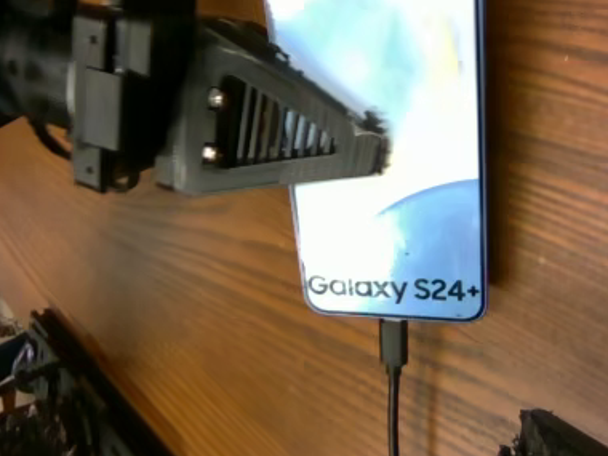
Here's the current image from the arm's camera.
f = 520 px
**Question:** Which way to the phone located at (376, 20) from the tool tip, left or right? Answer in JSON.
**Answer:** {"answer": "right"}

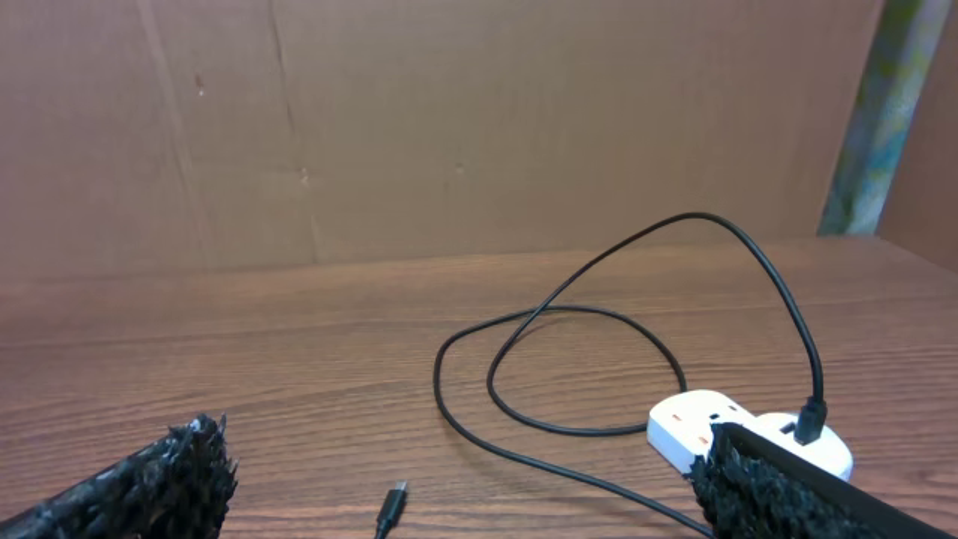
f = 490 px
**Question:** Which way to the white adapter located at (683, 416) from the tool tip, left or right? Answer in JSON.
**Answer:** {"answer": "right"}

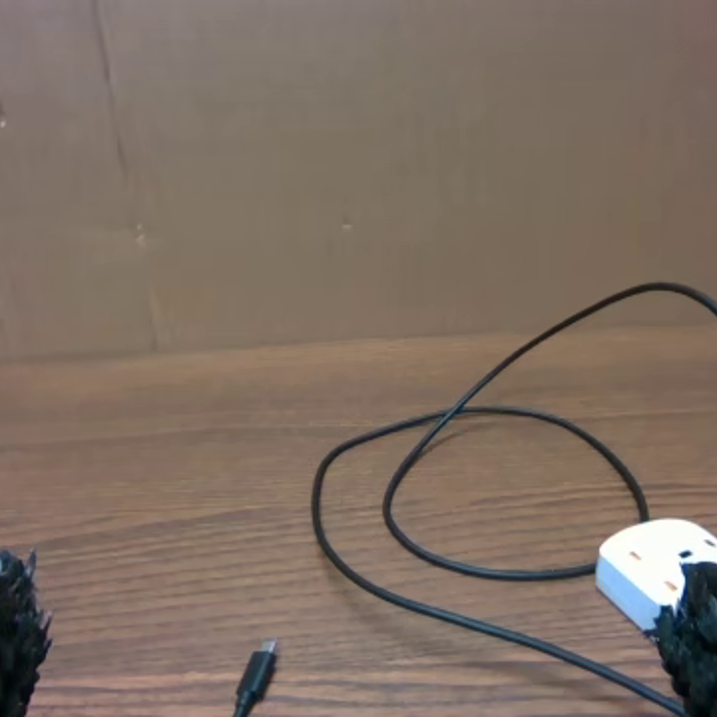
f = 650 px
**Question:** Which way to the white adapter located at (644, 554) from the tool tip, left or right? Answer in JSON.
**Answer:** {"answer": "right"}

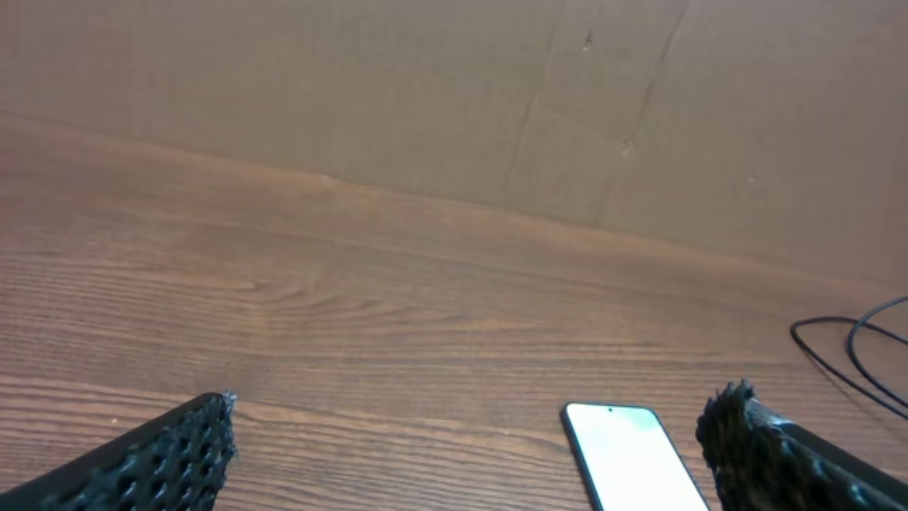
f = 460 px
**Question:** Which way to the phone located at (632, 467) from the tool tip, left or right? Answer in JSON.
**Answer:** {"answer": "right"}

